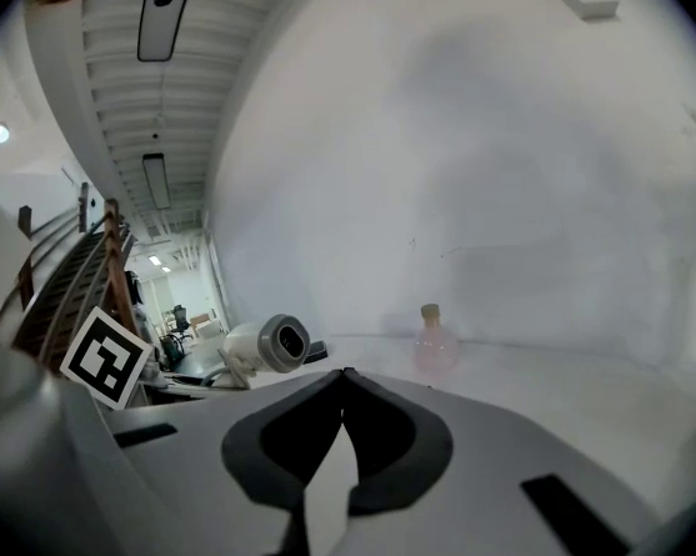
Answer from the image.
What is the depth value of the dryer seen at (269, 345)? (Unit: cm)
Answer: 19
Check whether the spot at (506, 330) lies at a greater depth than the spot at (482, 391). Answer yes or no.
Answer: Yes
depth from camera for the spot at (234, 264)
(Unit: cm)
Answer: 149
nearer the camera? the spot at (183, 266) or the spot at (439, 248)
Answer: spot at (439, 248)
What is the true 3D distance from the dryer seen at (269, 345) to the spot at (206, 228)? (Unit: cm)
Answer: 317
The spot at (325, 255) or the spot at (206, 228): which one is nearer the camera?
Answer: spot at (325, 255)
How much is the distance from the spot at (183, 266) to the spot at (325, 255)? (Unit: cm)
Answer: 521
